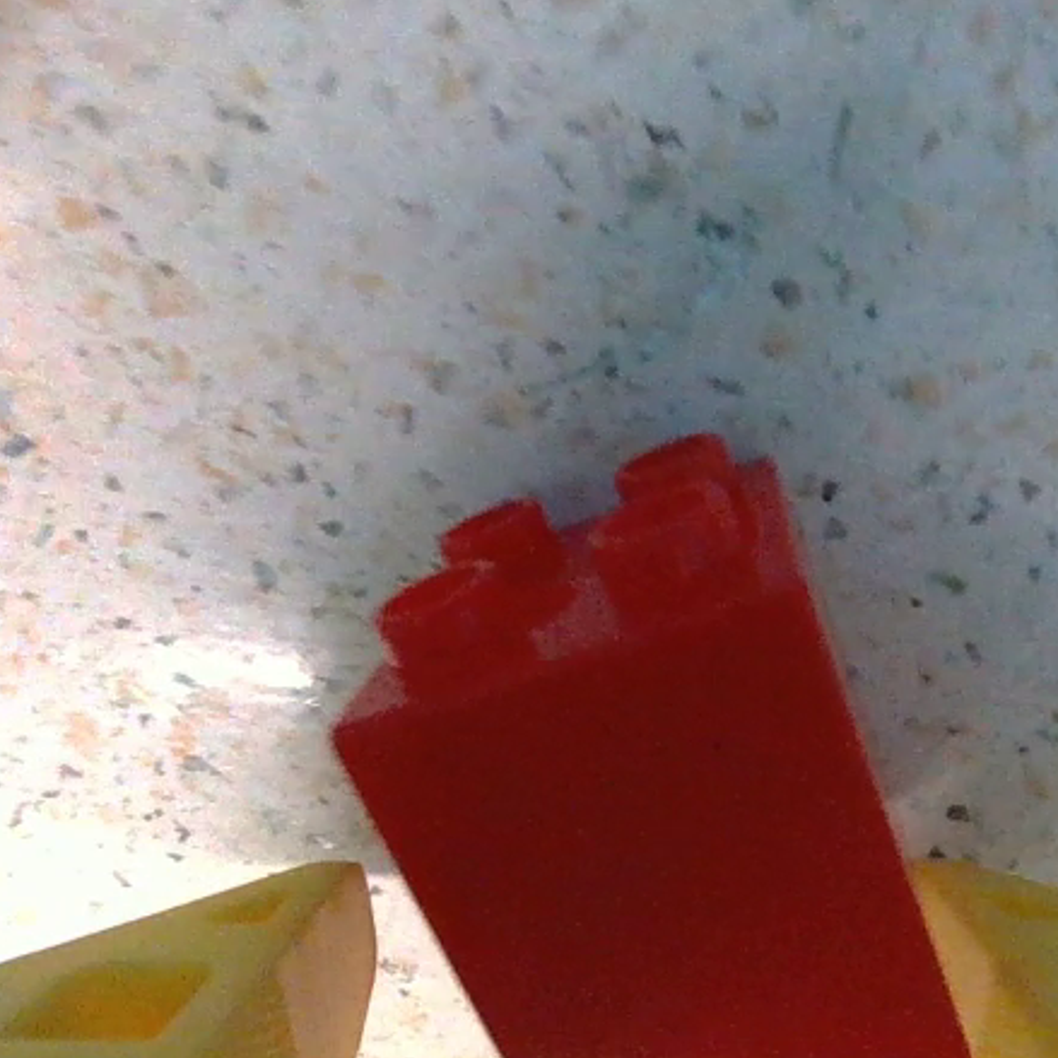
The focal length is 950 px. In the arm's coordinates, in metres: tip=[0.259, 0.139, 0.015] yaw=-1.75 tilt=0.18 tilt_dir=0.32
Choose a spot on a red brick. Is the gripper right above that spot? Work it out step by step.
Red brick: at (651, 866)
Going straight down, the gripper lands at: (632, 909)
Gap right in the picture: about 0.003 m
Gap up in the picture: about 0.018 m
Picture right, in the arm's axes = (cos(yaw), sin(yaw)) = (cos(-1.75), sin(-1.75)) = (-0.178, -0.984)
Picture up, in the arm's axes = (-sin(yaw), cos(yaw)) = (0.984, -0.178)
Move = gap right * picture right + gap up * picture up = 0.003 * (-0.178, -0.984) + 0.018 * (0.984, -0.178) = (0.017, -0.006) m
Target = tip + move = (0.259, 0.139) + (0.017, -0.006) = (0.276, 0.133) m
Length of the move = sqrt(0.017^2 + (-0.006)^2) = 0.018 m
Lined up (within 0.02 m)? 0.018 < 0.02, so yes
